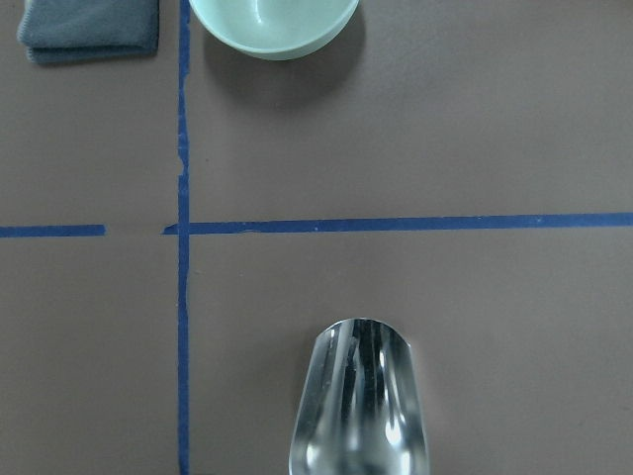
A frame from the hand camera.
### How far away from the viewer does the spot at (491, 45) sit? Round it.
around 36 cm

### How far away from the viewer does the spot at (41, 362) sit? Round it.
around 41 cm

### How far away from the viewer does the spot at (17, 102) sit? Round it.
around 42 cm

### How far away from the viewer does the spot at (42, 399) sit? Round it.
around 41 cm

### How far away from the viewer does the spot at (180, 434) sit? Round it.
around 39 cm

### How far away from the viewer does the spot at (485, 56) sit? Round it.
around 36 cm

